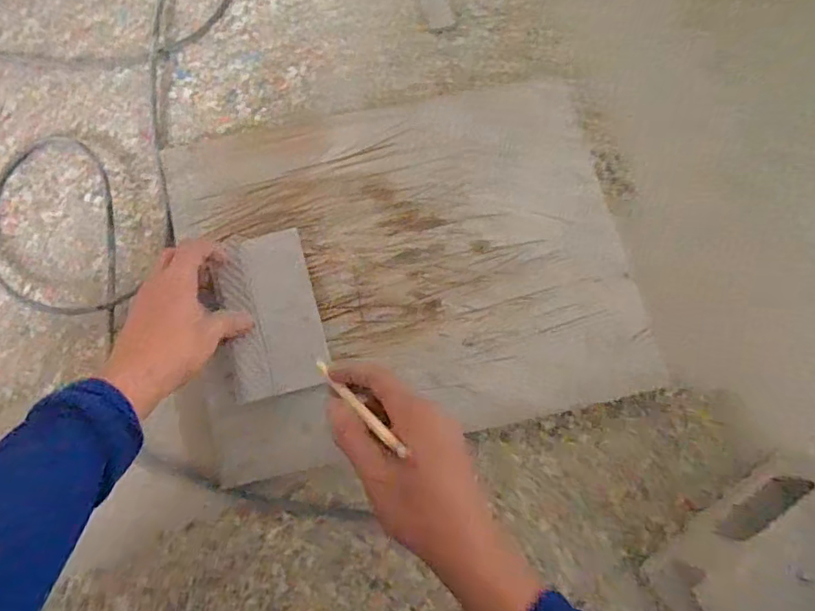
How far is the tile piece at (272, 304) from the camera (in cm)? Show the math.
Endpoints: (252, 238), (286, 394)
Actual span: about 14.8 cm
Apparent span = sqrt((286 - 252)^2 + (394 - 238)^2) = 160 px
Focal length: about 540 px
Depth = focal length * actual span / apparent span = 540 * 14.8 / 160 = 50.0 cm
